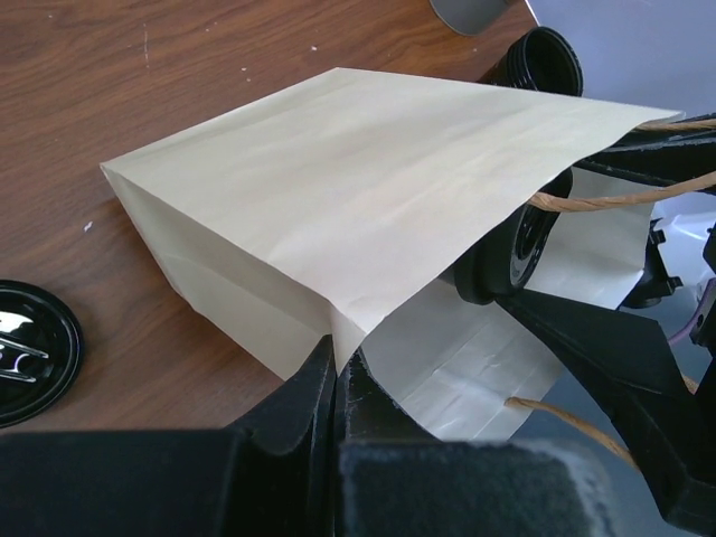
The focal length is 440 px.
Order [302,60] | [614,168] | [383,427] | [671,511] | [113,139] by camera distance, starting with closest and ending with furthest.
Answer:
[383,427]
[671,511]
[614,168]
[113,139]
[302,60]

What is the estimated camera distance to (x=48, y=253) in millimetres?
315

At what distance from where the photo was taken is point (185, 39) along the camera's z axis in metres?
0.384

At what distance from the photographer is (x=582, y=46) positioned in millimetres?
668

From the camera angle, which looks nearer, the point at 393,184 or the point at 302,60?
the point at 393,184

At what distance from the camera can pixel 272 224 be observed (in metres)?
0.164

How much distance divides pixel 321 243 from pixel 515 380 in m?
0.137

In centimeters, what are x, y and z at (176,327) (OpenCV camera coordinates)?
(-15.1, 4.4, 34.8)

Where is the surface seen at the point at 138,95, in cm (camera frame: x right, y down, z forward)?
(-18.9, -14.7, 35.8)

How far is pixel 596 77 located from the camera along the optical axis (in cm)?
67.8

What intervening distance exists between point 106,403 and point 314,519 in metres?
0.317

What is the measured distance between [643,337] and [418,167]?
0.122 m

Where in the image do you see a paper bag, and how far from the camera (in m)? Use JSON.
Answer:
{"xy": [368, 189], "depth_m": 0.175}

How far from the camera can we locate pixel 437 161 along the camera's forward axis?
18.6cm

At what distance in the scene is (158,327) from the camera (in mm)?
342

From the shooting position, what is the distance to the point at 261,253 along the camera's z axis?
0.149m

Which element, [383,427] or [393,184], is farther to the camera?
[393,184]

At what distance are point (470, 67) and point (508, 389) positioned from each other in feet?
1.520

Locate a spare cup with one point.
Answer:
(470,9)
